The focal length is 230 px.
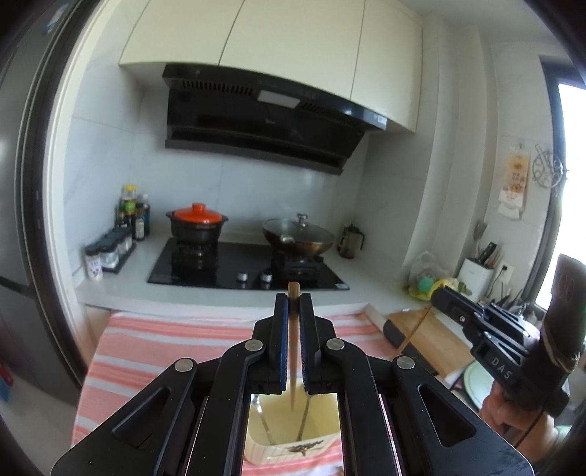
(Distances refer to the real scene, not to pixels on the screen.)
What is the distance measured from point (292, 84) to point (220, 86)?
0.252m

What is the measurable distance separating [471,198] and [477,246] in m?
0.236

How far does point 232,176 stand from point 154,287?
25.85 inches

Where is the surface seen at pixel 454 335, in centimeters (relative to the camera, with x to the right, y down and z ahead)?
(57.4, 32.8, 59.3)

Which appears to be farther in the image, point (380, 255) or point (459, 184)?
point (380, 255)

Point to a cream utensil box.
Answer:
(293, 444)

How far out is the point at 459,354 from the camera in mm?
491

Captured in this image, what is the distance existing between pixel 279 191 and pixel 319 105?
1.682 ft

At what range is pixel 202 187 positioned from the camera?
3.331 ft

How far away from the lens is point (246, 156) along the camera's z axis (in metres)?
0.960

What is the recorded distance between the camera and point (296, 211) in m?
1.208

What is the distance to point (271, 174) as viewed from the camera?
3.613 feet

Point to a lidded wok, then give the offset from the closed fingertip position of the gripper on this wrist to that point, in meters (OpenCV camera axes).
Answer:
(299, 236), offset (0.030, -0.058, 0.725)

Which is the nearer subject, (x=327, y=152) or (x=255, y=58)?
(x=255, y=58)

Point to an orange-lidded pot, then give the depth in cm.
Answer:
(197,221), 73.8 cm

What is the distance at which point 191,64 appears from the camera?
1.683 feet

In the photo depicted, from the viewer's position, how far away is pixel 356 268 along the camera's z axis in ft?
3.617

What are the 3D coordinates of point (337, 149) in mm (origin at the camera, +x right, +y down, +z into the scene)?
(221, -446, 1004)

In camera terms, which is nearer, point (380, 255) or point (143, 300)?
point (143, 300)

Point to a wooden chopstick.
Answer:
(293, 351)

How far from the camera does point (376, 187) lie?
44.36 inches

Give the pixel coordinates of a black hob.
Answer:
[245,267]
